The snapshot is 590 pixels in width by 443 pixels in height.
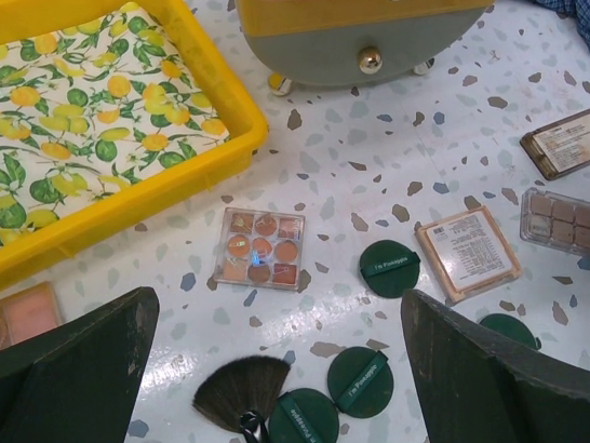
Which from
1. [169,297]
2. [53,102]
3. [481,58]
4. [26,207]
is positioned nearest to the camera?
[26,207]

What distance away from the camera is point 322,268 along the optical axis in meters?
0.362

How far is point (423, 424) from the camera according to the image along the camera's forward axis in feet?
1.039

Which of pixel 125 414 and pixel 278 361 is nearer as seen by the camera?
pixel 125 414

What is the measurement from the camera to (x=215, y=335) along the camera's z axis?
335 millimetres

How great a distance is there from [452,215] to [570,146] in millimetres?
153

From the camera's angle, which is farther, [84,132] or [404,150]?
[404,150]

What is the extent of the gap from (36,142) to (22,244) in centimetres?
9.1

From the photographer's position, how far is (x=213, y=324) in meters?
0.339

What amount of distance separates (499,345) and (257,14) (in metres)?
0.296

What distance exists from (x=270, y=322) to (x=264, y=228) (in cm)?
8.0

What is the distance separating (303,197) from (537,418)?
1.081ft

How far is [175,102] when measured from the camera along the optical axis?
39.1 cm

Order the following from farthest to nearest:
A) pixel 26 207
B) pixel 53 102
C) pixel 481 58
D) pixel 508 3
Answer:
pixel 508 3 → pixel 481 58 → pixel 53 102 → pixel 26 207

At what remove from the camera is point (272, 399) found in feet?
1.025

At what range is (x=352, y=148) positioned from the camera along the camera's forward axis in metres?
0.411

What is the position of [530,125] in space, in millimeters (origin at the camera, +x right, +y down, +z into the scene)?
(246, -100, 434)

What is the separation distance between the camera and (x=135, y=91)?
1.285 ft

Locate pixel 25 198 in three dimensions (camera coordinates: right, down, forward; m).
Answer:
(-0.197, -0.017, 0.308)

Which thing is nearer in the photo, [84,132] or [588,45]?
[84,132]

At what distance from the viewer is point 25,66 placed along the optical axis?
396 mm

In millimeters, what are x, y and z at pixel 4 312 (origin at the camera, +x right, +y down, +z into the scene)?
(-228, 72, 329)

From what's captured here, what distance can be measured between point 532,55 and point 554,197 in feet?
0.614
